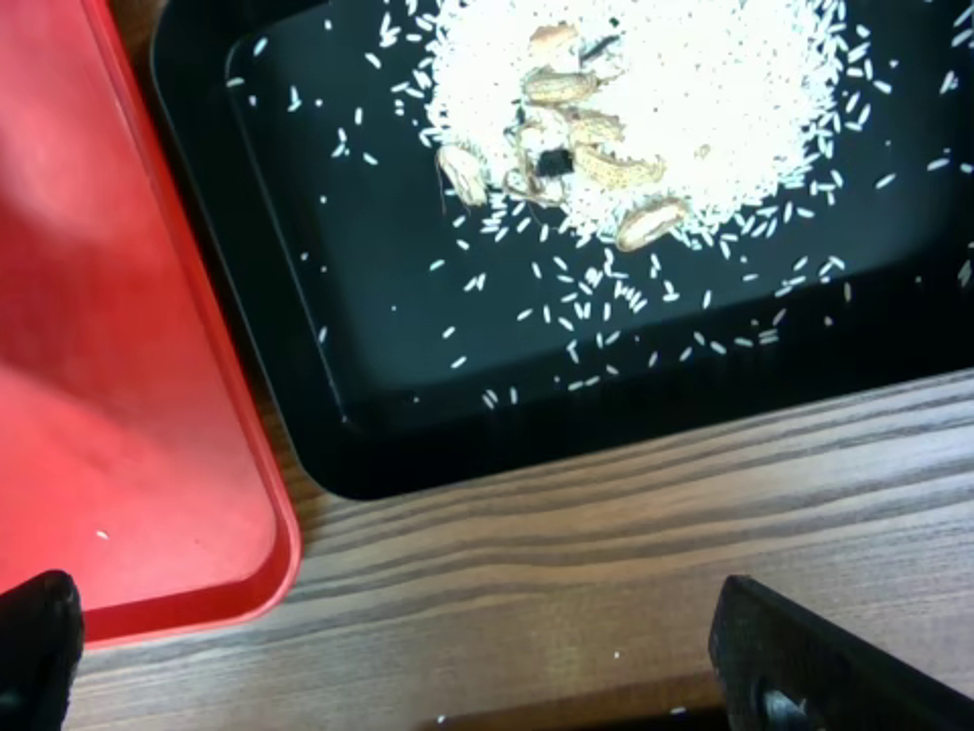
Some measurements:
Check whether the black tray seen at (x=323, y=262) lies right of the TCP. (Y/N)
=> N
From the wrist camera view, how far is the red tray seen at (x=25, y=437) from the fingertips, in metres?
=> 0.27 m
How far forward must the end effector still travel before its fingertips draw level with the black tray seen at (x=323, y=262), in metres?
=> 0.18 m
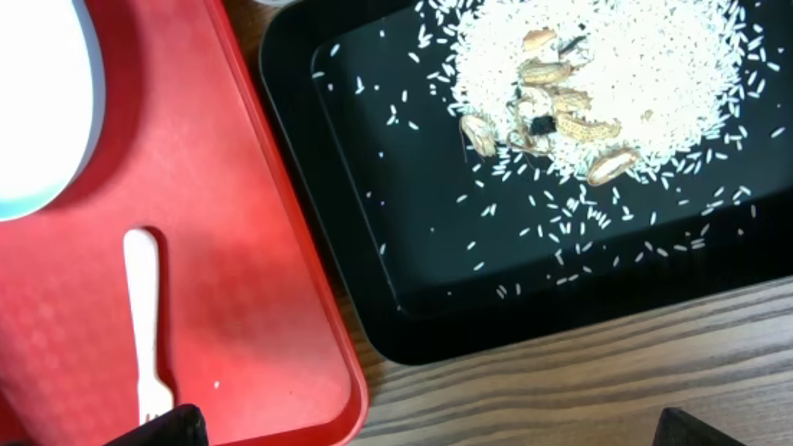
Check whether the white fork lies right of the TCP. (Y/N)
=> N
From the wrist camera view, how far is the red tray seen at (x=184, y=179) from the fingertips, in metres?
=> 0.24 m
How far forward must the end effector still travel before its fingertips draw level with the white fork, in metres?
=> 0.19 m
